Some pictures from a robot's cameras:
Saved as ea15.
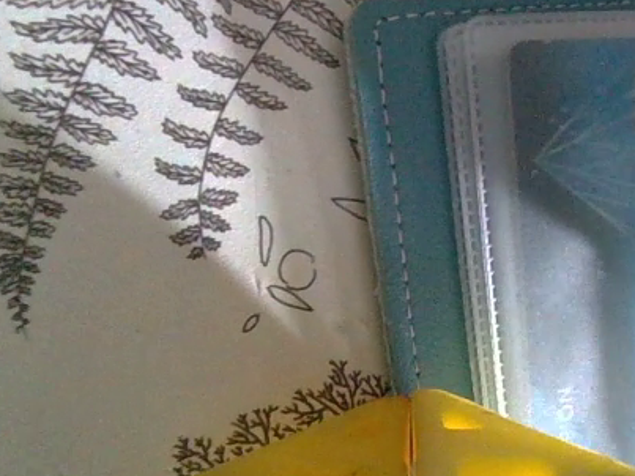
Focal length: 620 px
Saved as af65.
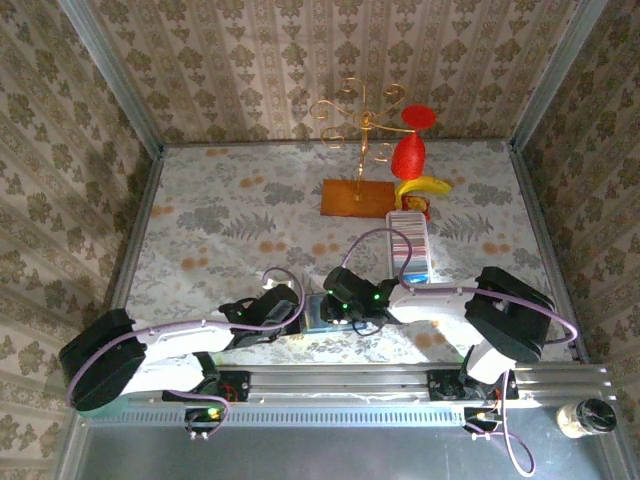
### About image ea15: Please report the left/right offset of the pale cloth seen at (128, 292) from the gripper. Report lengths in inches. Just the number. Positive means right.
-1.5

